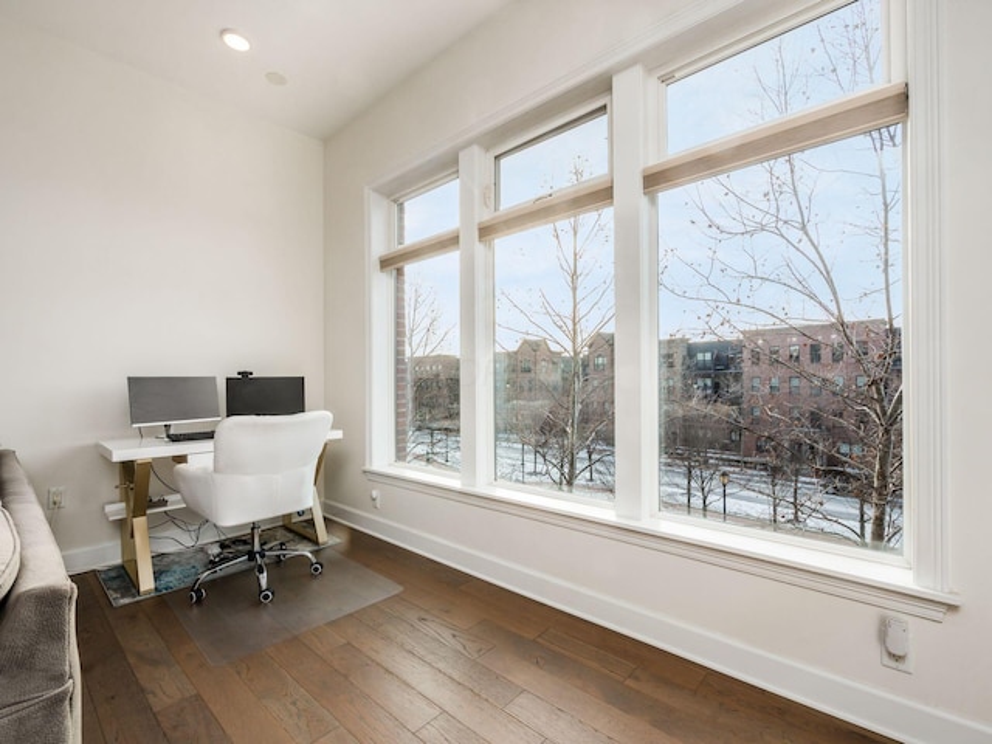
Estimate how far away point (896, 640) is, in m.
1.457
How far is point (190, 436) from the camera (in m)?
2.850
